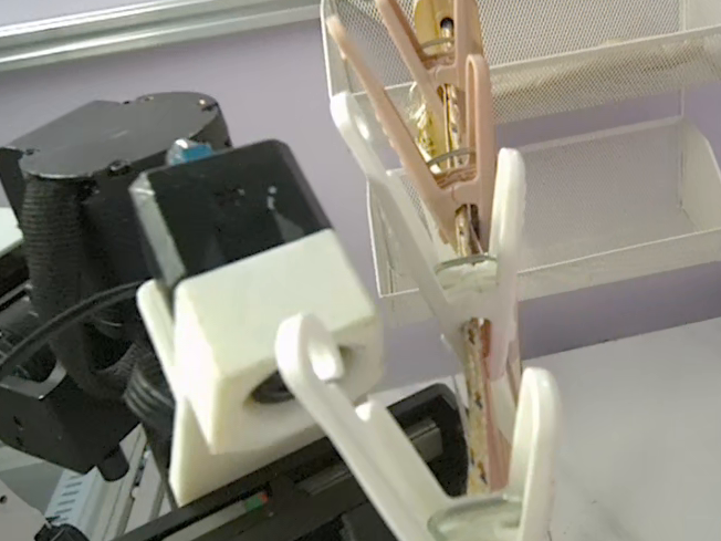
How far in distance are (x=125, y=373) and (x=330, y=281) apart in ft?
0.496

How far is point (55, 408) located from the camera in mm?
274

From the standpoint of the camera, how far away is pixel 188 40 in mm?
698

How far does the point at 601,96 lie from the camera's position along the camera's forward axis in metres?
0.578

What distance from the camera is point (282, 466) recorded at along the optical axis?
0.657 feet

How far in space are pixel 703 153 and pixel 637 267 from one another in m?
0.121

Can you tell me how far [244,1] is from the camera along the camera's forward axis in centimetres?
67.1

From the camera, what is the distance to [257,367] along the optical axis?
0.415 ft

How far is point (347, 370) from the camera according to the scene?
0.427 ft

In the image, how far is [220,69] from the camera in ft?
2.331

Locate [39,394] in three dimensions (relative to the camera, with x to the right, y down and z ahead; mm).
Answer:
(-104, 39, 273)

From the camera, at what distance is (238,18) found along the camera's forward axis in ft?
2.209

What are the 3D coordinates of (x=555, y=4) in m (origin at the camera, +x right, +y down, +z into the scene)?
(0.178, -0.223, 0.649)

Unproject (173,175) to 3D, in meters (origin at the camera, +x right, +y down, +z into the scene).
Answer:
(-0.032, -0.016, 0.141)
